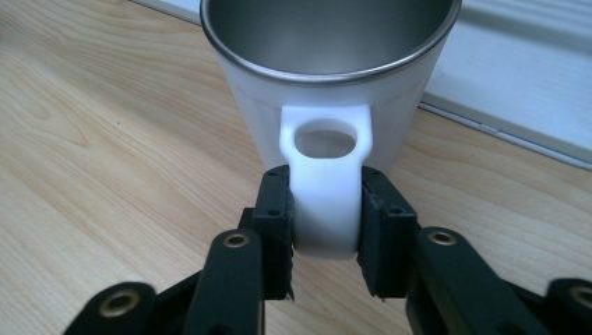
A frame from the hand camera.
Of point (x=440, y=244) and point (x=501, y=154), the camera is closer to point (x=440, y=244).
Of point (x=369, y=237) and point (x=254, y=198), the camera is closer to point (x=369, y=237).
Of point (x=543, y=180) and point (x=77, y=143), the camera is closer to point (x=543, y=180).
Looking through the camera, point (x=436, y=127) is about 18.9 cm away.
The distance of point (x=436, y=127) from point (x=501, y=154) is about 3.9 cm.
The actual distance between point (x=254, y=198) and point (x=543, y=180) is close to 16.3 cm.
